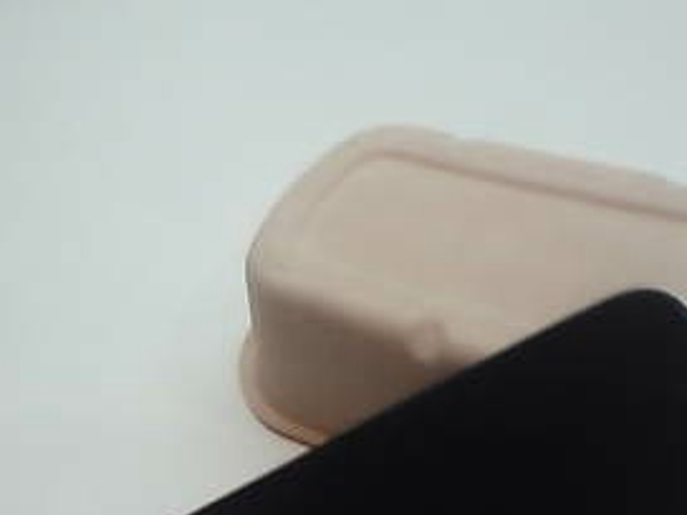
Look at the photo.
how far away is the spot at pixel (x=21, y=377) from the camera in this shot
Report lengths in millimetres.
=> 413
distance camera the spot at pixel (x=551, y=147)
Report lengths in millimetres.
=> 421
In terms of depth, which comes first from the camera: the spot at pixel (x=316, y=339) or the spot at pixel (x=334, y=104)?
=> spot at pixel (x=316, y=339)
Distance of the spot at pixel (x=21, y=377) relative to the spot at pixel (x=334, y=104) in millimetres?
=> 169
If I drew a straight line from the spot at pixel (x=117, y=485) to the spot at pixel (x=551, y=147), how long would it be in millimetres?
=> 194
The spot at pixel (x=430, y=183) is it farther from camera than the spot at pixel (x=140, y=294)? (Y/N)
=> N
Please determine how far apart the spot at pixel (x=140, y=294) and the spot at pixel (x=430, y=183) are. Report lengths in millimetres.
=> 135
